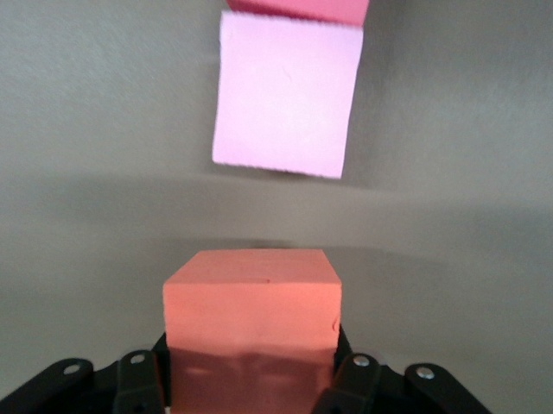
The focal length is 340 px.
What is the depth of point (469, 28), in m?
0.184
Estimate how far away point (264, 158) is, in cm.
15.4
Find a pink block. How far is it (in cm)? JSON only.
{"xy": [289, 71], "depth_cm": 14.5}
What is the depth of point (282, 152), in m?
0.153
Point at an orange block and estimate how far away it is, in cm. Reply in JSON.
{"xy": [252, 315], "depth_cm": 11.4}
